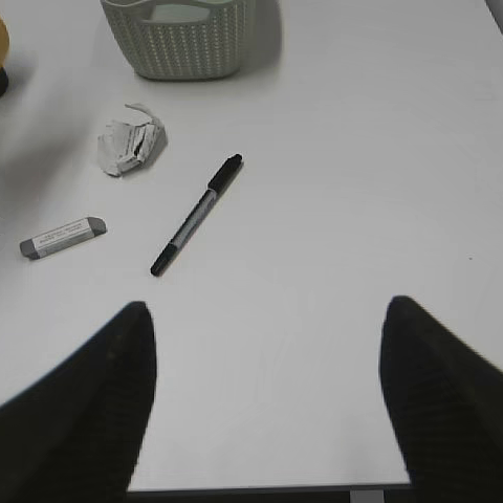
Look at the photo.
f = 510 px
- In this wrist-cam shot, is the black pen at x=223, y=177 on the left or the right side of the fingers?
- left
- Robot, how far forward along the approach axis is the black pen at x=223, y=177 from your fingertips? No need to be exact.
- approximately 32 cm
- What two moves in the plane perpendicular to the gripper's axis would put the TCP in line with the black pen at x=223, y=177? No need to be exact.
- 3 cm to the left and 7 cm down
